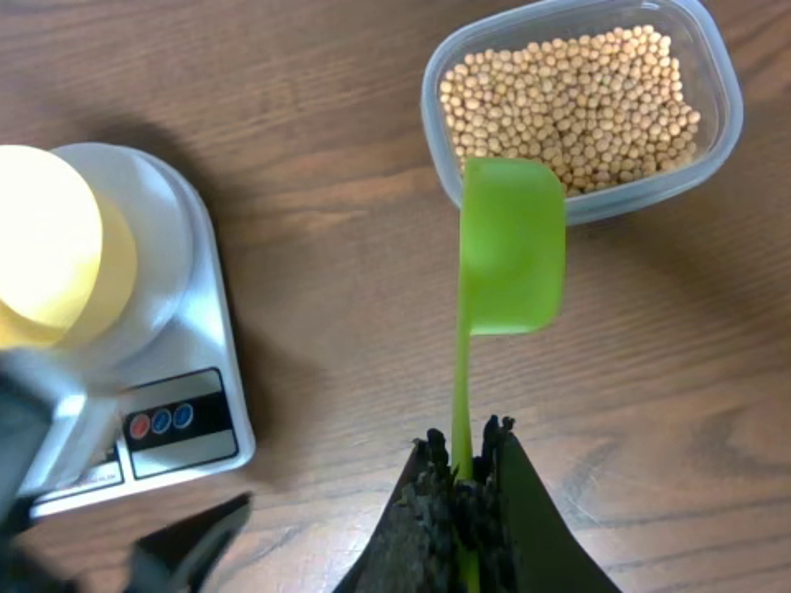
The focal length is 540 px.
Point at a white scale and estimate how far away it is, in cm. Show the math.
Pixel: (165, 346)
Edge pixels: (143, 489), (161, 162)
Size in the image = √((161 − 143)² + (489 − 162)²) = 327 px
Actual size ≈ 20.1 cm
Distance = focal length × actual size / size in the image = 540 × 20.1 / 327 = 33.2 cm
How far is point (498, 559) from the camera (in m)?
0.062
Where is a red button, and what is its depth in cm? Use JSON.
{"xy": [139, 422], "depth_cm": 32.1}
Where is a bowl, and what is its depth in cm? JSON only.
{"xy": [699, 55], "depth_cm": 28.6}
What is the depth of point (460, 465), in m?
0.089
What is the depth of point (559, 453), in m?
0.322
